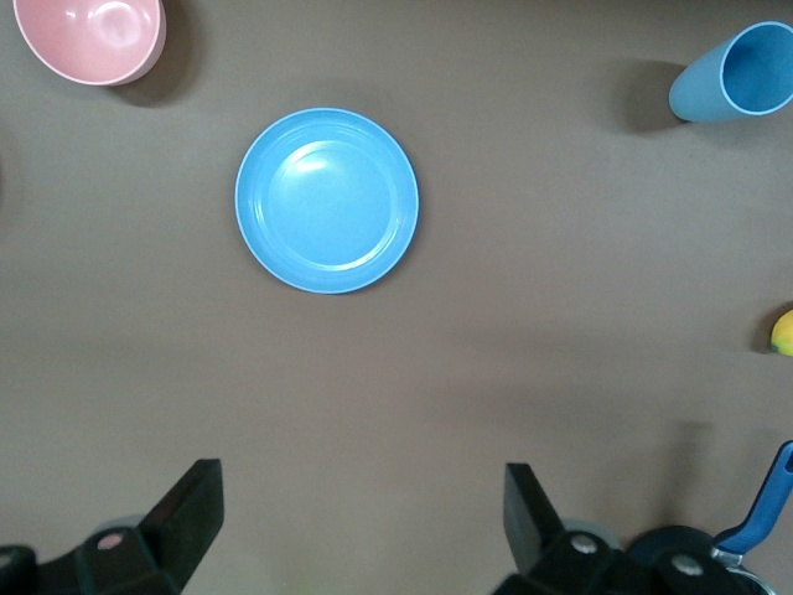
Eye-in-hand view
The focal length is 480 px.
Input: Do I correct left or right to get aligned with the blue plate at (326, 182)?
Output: left
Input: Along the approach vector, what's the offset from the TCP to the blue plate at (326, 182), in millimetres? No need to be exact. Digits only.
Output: 390
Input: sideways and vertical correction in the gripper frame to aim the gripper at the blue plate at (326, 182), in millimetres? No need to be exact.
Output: 67 left, then 145 up
